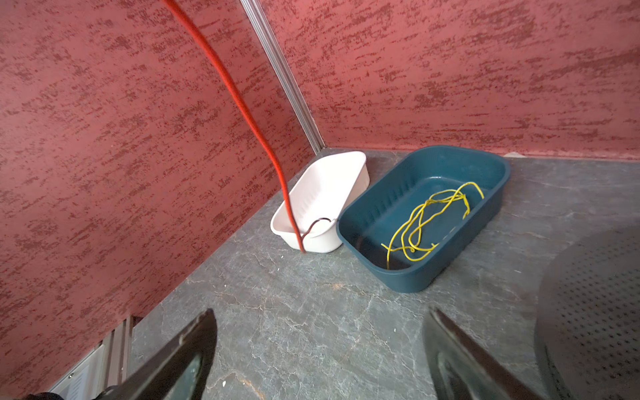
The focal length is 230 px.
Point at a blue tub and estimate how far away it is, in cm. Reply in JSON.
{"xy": [436, 168], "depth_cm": 42.7}
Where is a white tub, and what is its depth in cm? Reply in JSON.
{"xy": [334, 179], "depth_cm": 59.2}
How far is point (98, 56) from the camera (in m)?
0.473
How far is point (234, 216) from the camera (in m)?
0.712
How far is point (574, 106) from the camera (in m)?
0.323
